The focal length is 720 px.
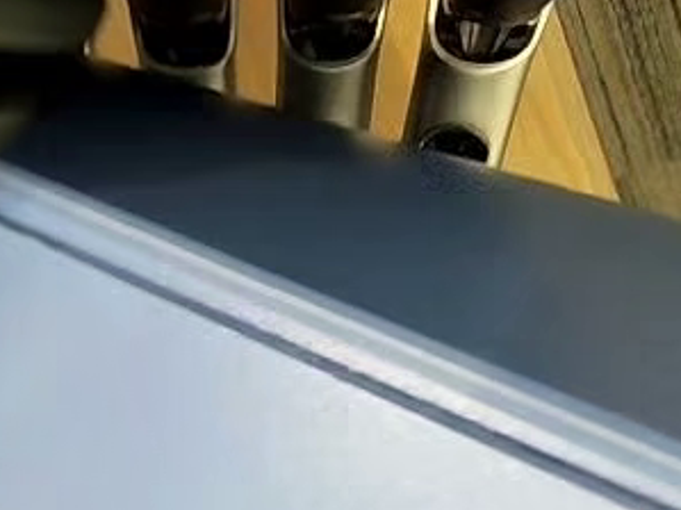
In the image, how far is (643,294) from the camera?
0.071m

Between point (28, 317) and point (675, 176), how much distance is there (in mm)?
728

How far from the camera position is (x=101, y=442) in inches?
2.68

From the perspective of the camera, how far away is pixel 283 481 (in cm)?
6.1

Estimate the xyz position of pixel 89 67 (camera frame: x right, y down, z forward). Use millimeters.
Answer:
(-32, -24, 90)

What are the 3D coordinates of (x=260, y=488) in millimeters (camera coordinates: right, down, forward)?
(-7, 21, 62)

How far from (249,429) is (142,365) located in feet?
0.038

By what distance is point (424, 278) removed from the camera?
0.212 ft

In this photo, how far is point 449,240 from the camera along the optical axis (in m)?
0.072

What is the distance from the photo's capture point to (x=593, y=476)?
0.052m

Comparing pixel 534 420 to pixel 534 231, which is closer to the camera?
pixel 534 420

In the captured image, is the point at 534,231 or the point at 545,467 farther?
the point at 534,231

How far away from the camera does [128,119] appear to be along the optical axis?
80 mm

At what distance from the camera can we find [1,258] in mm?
65

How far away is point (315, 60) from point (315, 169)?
0.059 metres

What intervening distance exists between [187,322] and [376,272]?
0.054ft

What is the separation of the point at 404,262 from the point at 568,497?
0.023 meters

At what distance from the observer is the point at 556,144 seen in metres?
0.677

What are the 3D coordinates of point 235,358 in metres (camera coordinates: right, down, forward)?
(-0.009, 0.009, 0.059)
